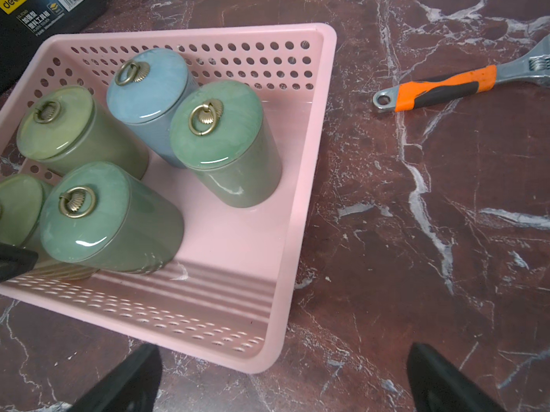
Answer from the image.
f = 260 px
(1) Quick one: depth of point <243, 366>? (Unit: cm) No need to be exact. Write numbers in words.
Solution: fifteen centimetres
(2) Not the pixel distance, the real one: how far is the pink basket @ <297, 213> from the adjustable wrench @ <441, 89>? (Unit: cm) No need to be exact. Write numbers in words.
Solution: twenty-one centimetres
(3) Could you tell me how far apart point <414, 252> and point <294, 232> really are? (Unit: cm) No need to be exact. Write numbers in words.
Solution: thirteen centimetres
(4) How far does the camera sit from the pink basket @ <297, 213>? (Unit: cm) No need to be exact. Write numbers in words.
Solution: seventeen centimetres
